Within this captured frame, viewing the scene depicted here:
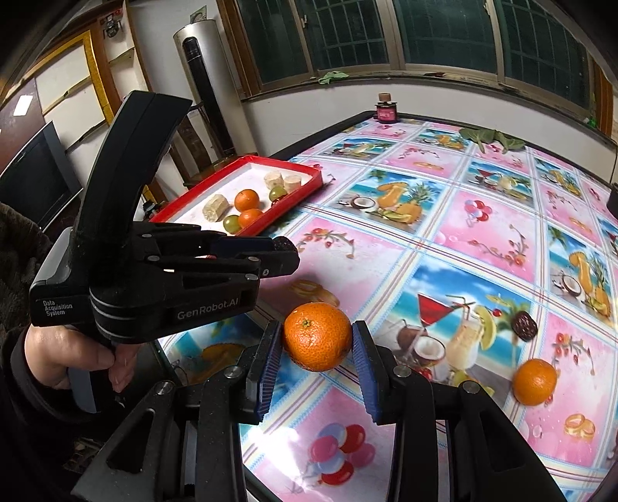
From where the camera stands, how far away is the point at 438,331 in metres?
0.166

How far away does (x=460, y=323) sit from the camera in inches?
6.48

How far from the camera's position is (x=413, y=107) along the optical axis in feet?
3.473

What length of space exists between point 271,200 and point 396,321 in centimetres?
24.0

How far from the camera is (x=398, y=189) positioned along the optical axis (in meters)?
0.311

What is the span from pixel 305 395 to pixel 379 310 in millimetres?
91

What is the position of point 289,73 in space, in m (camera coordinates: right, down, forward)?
(-0.209, -1.545, 1.437)

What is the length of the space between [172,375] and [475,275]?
0.305 metres

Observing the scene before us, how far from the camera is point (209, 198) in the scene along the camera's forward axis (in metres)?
0.400

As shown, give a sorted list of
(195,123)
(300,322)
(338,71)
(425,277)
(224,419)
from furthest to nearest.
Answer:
(195,123), (338,71), (425,277), (300,322), (224,419)

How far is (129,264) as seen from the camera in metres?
0.083

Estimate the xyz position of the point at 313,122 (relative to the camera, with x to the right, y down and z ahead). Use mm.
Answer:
(-16, -1067, 1551)

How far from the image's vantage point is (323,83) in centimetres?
122.5

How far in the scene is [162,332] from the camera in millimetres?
82

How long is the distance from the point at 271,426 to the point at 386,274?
16.4cm

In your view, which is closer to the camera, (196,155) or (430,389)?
(430,389)

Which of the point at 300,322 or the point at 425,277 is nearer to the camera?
the point at 300,322

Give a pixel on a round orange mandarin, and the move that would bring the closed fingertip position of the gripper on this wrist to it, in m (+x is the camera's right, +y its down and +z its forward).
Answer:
(318, 337), offset (0.000, -0.003, -0.022)
